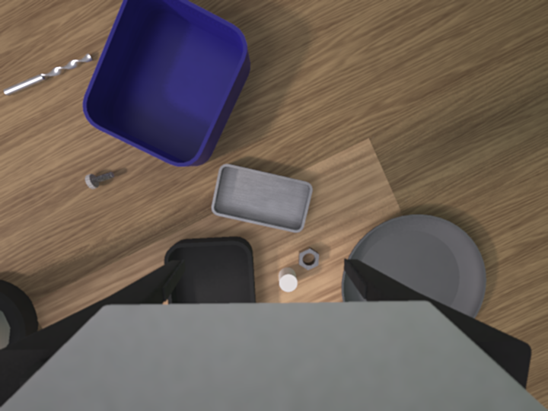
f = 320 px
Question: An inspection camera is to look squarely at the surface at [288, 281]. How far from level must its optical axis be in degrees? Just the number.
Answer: 90

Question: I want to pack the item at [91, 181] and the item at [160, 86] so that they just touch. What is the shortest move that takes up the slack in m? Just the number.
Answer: 0.04

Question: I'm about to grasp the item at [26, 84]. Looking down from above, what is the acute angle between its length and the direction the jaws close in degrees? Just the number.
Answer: 22

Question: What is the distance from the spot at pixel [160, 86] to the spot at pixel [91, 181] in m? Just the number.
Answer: 0.11

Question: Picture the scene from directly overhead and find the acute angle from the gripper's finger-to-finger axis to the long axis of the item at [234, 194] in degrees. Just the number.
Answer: 13

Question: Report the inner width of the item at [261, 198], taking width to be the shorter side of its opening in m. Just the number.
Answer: 0.05

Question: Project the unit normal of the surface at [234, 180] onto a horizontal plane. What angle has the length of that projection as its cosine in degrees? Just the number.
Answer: 90

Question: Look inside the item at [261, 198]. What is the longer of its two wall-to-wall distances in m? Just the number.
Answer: 0.09

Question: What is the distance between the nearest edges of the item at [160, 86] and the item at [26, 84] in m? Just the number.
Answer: 0.03

